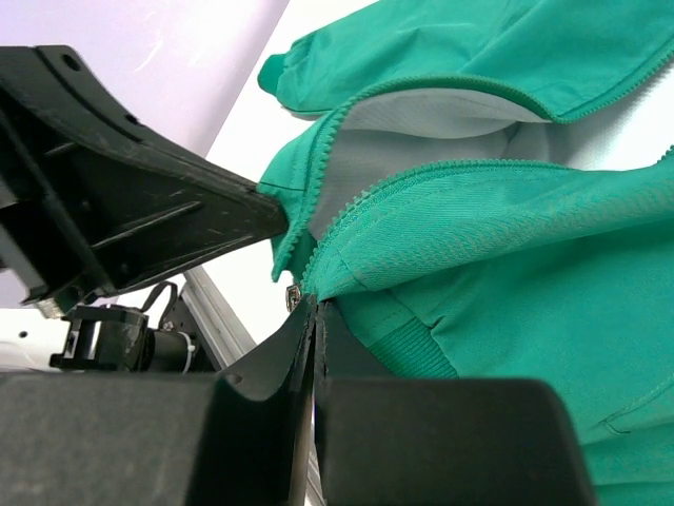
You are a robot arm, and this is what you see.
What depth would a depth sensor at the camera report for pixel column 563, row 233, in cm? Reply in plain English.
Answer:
14.3 centimetres or so.
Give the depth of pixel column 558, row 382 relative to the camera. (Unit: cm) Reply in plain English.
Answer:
15.9 centimetres or so.
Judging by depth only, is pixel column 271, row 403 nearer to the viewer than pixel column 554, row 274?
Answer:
yes
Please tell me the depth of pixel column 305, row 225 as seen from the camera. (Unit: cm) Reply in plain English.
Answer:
Roughly 16.3 centimetres.
